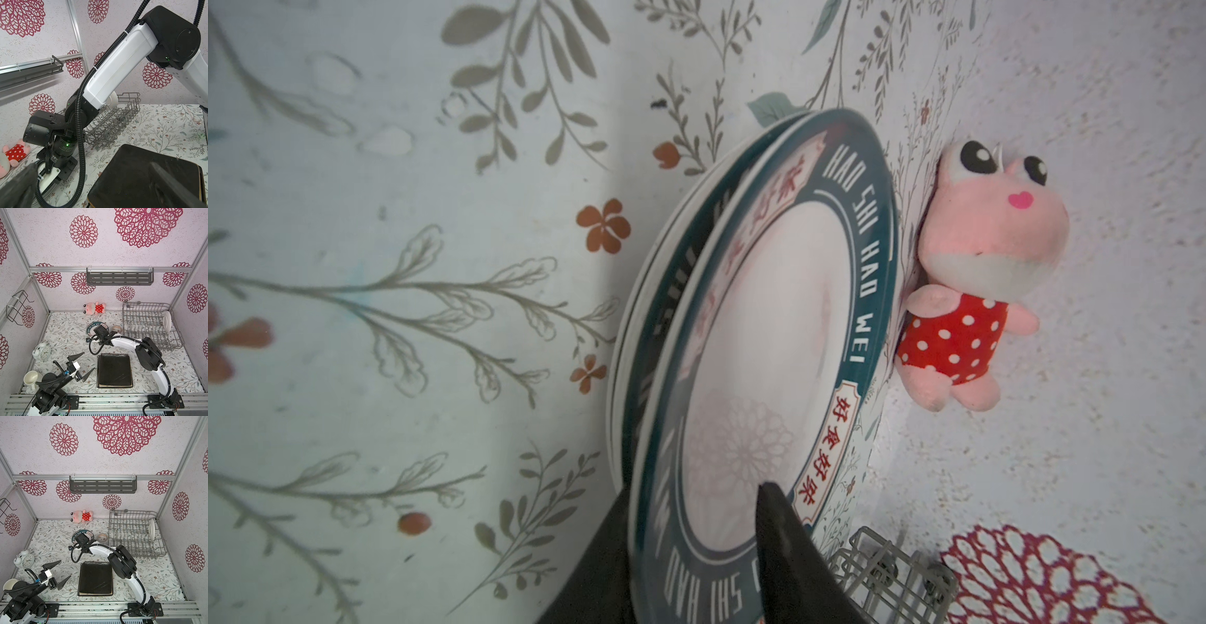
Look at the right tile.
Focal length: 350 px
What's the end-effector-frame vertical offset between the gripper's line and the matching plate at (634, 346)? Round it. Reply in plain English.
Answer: Nudge it 0.04 meters up.
